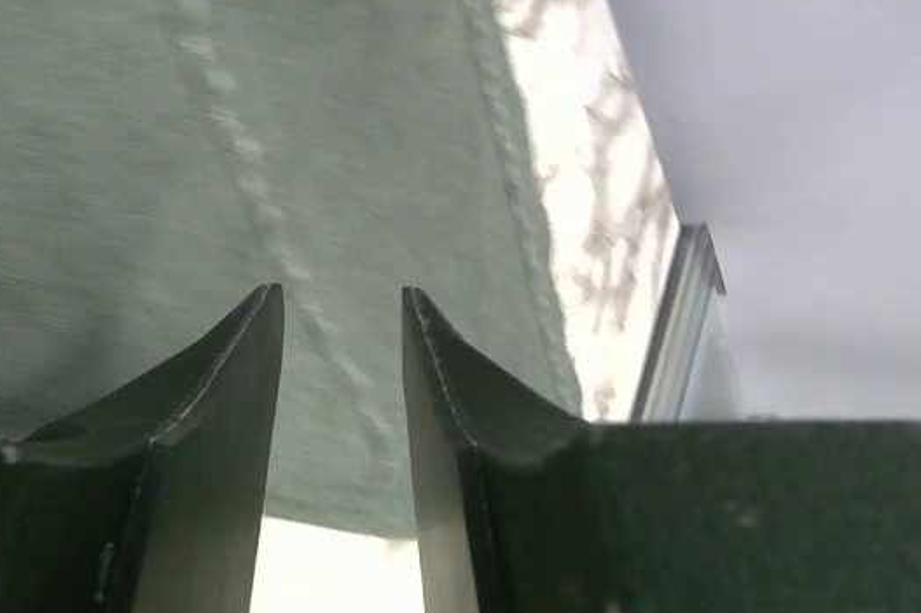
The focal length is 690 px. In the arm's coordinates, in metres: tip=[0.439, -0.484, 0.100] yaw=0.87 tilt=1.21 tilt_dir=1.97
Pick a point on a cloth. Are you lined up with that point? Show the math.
Cloth: pixel (187, 65)
Where the gripper would land if lowered vertically: (163, 300)
Offset right in the image ≈ 0.007 m
Offset up in the image ≈ 0.070 m
Image right, in the arm's axes = (cos(yaw), sin(yaw)) = (cos(0.87), sin(0.87)) = (0.645, 0.764)
Image up, in the arm's axes = (-sin(yaw), cos(yaw)) = (-0.764, 0.645)
Move = offset right × image right + offset up × image up = 0.007 × (0.645, 0.764) + 0.070 × (-0.764, 0.645) = (-0.049, 0.050) m
New position = tip + move = (0.439, -0.484) + (-0.049, 0.050) = (0.390, -0.434) m
Distance to move = √((-0.049)² + 0.050²) = 0.070 m
Lined up (within 0.02 m)? 0.070 ≥ 0.02, so no
